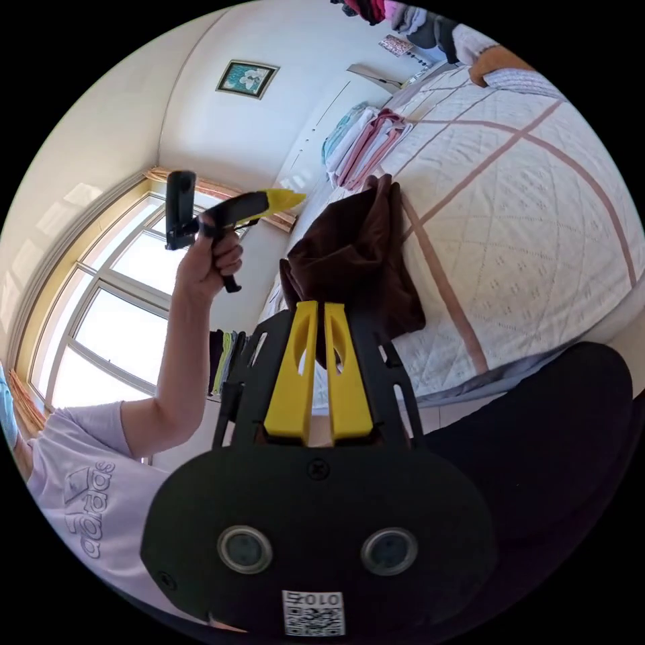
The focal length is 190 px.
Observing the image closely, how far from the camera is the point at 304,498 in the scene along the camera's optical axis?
0.04 meters

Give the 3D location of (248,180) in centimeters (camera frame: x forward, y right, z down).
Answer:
(184.3, -94.9, -189.4)

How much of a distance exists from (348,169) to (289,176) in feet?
6.82

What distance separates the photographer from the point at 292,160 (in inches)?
65.44

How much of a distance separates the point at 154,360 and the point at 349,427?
1.88m

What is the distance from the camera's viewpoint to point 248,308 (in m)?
1.61

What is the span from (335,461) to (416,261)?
0.21m

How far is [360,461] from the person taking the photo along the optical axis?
0.05m

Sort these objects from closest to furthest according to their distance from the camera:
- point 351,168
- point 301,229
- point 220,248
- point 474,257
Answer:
1. point 474,257
2. point 220,248
3. point 351,168
4. point 301,229

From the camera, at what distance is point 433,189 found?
7.07 inches

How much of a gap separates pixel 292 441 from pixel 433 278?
184 mm

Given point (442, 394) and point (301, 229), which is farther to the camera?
point (301, 229)

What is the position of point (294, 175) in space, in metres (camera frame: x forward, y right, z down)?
(1.863, -0.358, -1.903)

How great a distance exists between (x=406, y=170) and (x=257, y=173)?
2432 millimetres

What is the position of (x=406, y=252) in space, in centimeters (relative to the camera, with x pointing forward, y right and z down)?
(20.3, 10.0, -9.3)

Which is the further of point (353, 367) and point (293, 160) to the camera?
point (293, 160)

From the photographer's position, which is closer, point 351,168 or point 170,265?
point 351,168

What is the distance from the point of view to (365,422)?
2.45 inches

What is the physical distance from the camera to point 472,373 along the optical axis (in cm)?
14.7

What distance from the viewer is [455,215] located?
0.14 metres

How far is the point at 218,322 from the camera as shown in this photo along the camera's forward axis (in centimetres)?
144.9

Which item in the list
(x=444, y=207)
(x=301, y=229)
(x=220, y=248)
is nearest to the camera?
(x=444, y=207)

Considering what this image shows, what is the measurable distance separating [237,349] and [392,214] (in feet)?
3.37
